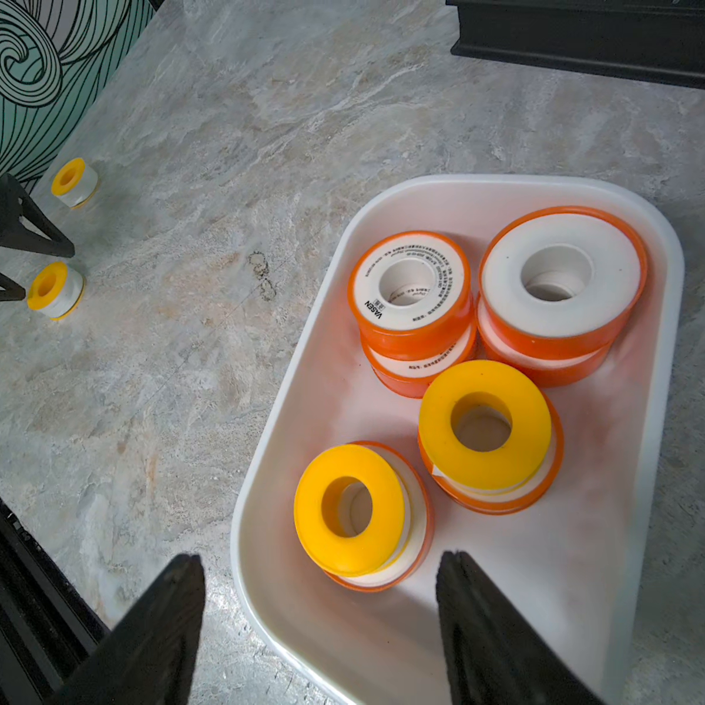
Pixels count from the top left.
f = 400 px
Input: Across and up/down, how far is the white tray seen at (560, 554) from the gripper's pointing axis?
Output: 12.0 cm right, 8.3 cm down.
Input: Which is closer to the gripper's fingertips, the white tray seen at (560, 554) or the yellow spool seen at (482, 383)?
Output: The yellow spool.
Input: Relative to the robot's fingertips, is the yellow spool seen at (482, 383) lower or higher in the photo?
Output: Higher.
